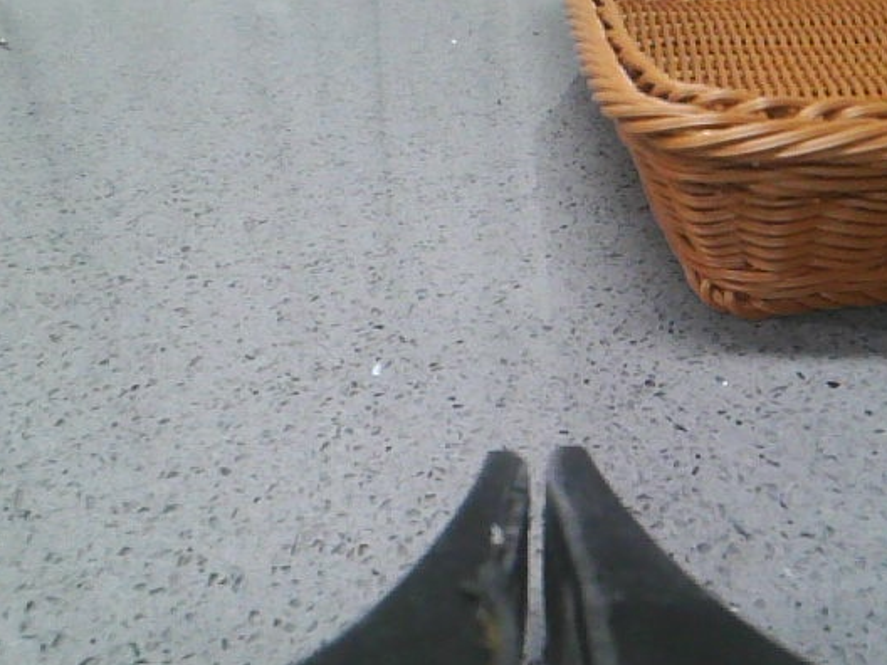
| side offset the brown wicker basket at 835,145 | 2.4 in right |
| up/down move to align with the brown wicker basket at 835,145 (tool frame) | 1.8 in up |
